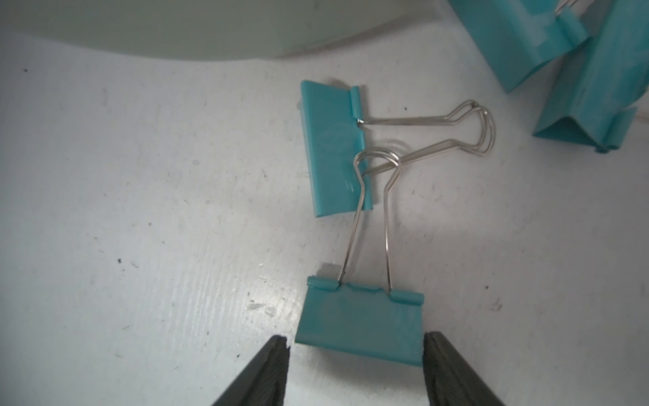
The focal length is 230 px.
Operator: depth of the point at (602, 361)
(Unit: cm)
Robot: 8.9
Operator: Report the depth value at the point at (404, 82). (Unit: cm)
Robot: 9.6
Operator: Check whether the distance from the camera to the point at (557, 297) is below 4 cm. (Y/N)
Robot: N
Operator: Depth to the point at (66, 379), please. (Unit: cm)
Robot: 12.6
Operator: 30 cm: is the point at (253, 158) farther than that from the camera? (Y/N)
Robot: N
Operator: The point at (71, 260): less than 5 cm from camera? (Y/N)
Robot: N
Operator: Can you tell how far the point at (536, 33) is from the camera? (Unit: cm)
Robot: 7.9
